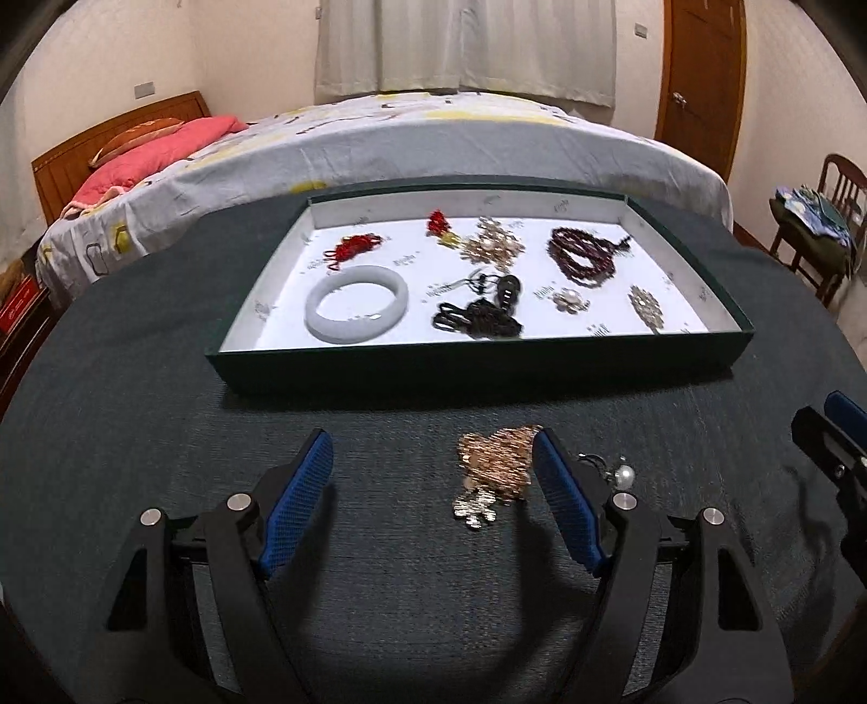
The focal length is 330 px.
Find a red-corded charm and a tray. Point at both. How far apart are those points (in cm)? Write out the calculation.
Red-corded charm: pixel (353, 245), depth ≈ 25.4 cm
Tray: pixel (251, 358), depth ≈ 14.0 cm
Offset across the image ≈ 9.0 cm
Depth offset = 25.4 − 14.0 = 11.4 cm
Distance = √(offset across the image² + depth offset²) = √(9.0² + 11.4²) = 14.5 cm
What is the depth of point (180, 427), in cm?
14.9
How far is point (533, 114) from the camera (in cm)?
57.1
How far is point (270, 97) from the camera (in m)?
1.371
